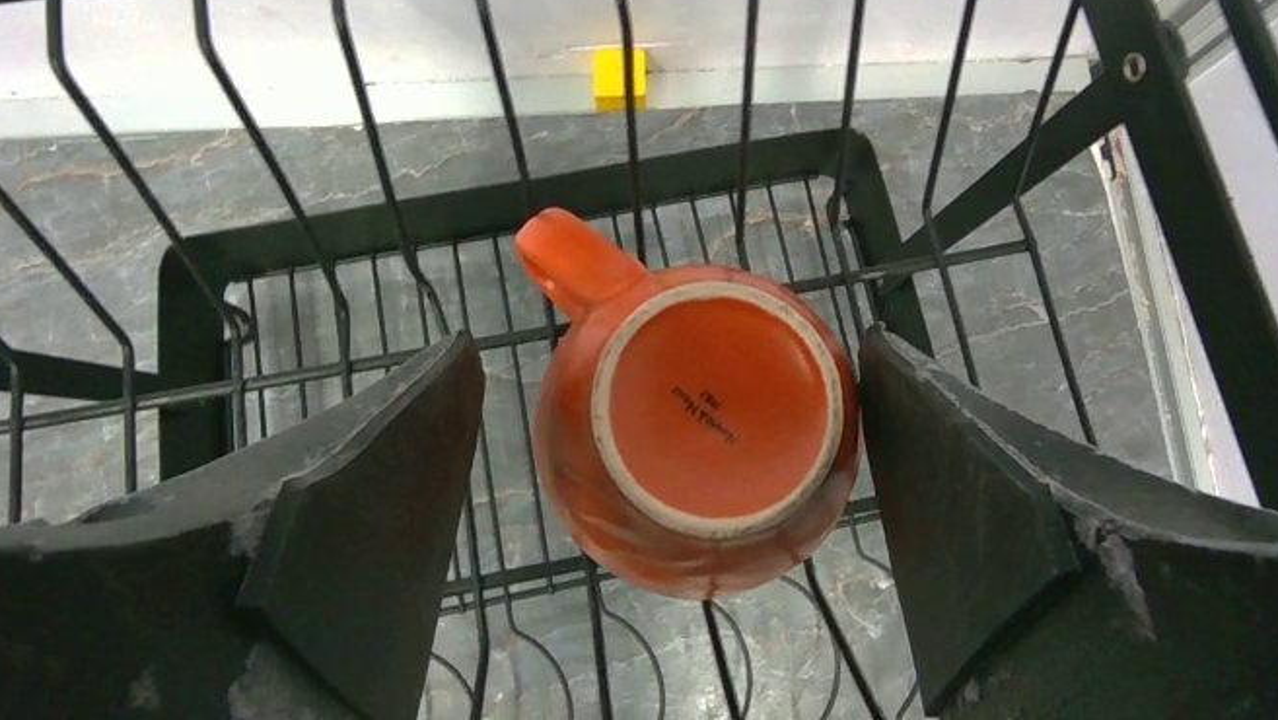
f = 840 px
Query: Does `assert z(the small yellow block seen at (603, 76)) <= z(the orange mug)` pass, with z the distance along the camera's optical axis?
Result: no
Query: Scanning the photo bottom row first and moving up, which gets encountered earlier, the small yellow block seen at (603, 76) or the orange mug?
Result: the orange mug
Query: For an observer way out past the small yellow block seen at (603, 76) and the orange mug, facing the camera, which would be the background object, the orange mug or the small yellow block seen at (603, 76)?
Result: the orange mug
